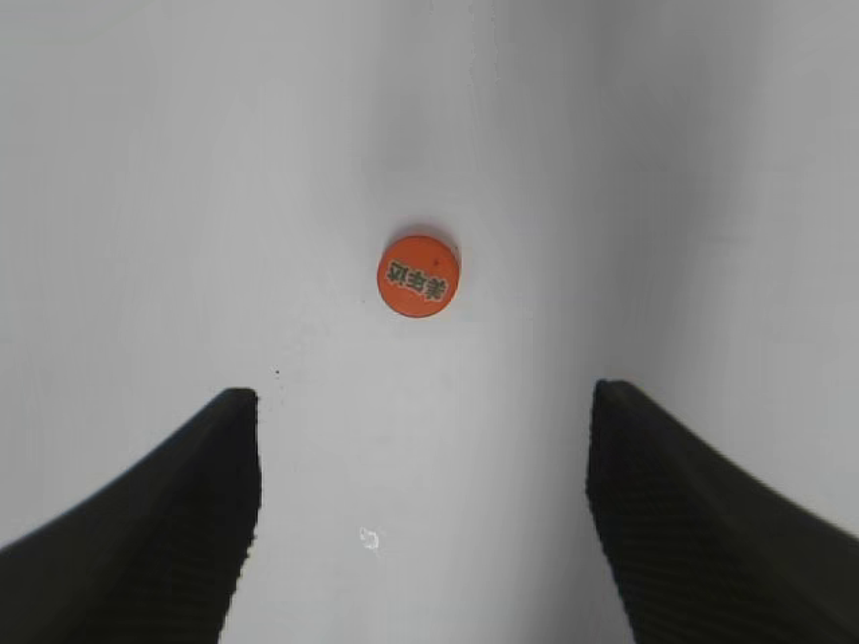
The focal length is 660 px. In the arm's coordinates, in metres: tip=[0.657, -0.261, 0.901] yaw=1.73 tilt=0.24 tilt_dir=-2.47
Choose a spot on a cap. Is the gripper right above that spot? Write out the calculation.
Cap: pixel (420, 277)
Where the gripper would land: (458, 298)
Error right in the picture ≈ -0.013 m
Error up in the picture ≈ 0.008 m
Picture right, in the arm's axes = (cos(yaw), sin(yaw)) = (cos(1.73), sin(1.73)) = (-0.159, 0.987)
Picture up, in the arm's axes = (-sin(yaw), cos(yaw)) = (-0.987, -0.159)
Move = error right × picture right + error up × picture up = -0.013 × (-0.159, 0.987) + 0.008 × (-0.987, -0.159) = (-0.006, -0.014) m
Goal = tip + move = (0.657, -0.261) + (-0.006, -0.014) = (0.651, -0.275) m
Length of the move = √((-0.006)² + (-0.014)²) = 0.015 m
Lined up (within 0.02 m)? 0.015 < 0.02, so yes
